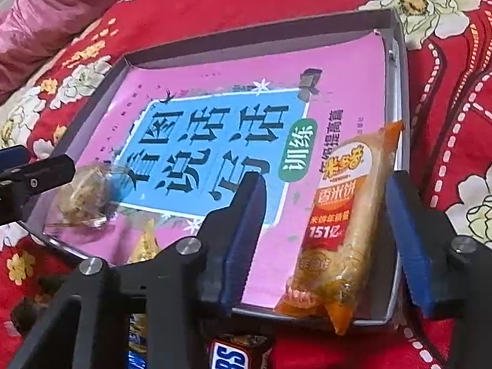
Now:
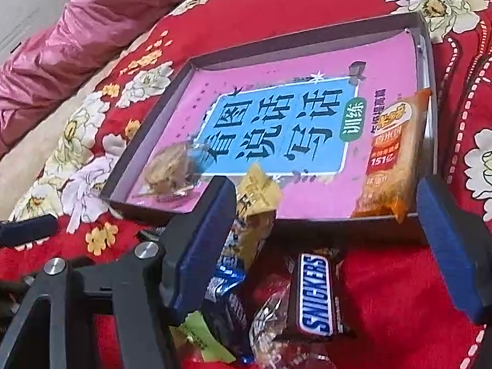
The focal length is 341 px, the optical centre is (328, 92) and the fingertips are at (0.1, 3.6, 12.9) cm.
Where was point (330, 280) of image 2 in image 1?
out of view
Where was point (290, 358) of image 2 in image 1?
out of view
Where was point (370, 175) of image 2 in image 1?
[307, 252]
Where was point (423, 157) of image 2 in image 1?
[381, 237]
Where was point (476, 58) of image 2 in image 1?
[464, 75]
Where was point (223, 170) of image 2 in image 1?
[140, 202]
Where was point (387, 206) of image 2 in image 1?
[326, 308]
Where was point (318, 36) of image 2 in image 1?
[270, 33]
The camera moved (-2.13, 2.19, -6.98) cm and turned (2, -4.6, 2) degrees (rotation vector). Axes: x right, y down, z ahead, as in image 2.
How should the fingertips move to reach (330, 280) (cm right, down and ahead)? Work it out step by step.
Same point in image 1: out of view, so can't triangulate
Estimated depth ≈ 16.4 cm
Right of the camera ≈ 0.1 cm
Down from the camera ≈ 10.2 cm
From the fingertips = (right, down, depth) - fingertips = (0.1, 10.2, 16.4) - (0.1, 3.6, 12.9) = (0.0, 6.6, 3.5) cm
Between the fingers? no
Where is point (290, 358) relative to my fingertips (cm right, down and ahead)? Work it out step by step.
Same point in image 1: out of view, so can't triangulate
Estimated depth ≈ 13.0 cm
Right of the camera ≈ -1.9 cm
Down from the camera ≈ 13.2 cm
From the fingertips = (right, down, depth) - fingertips = (-1.9, 13.2, 13.0) - (0.1, 3.6, 12.9) = (-2.0, 9.6, 0.1) cm
Between the fingers? no
